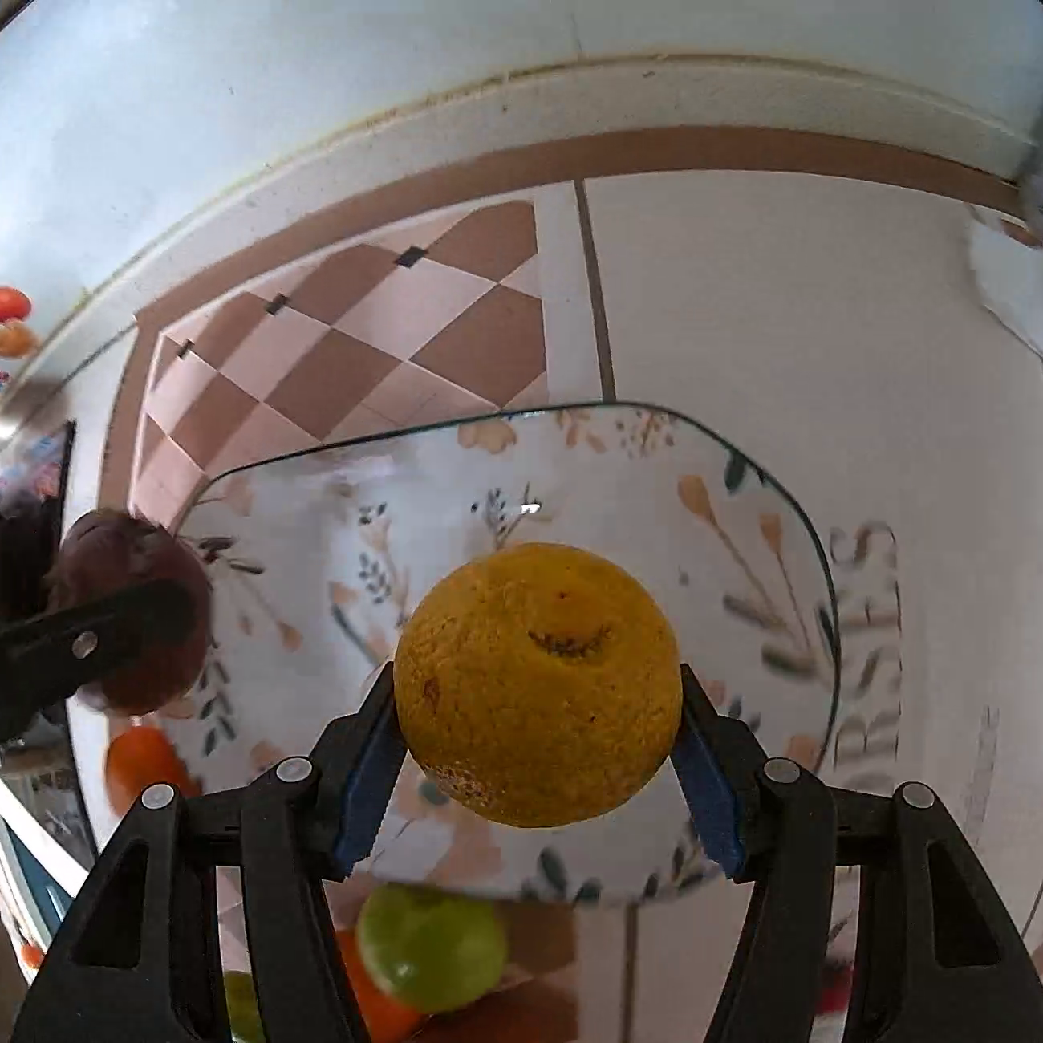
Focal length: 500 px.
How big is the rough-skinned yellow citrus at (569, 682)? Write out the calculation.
True size ≈ 5.3 cm
Edge pixels: (394, 692), (680, 677)
Apparent size = sqrt((680 - 394)^2 + (692 - 677)^2) = 286 px
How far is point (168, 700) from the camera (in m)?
0.110
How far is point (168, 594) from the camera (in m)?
0.110
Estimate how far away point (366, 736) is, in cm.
8.1
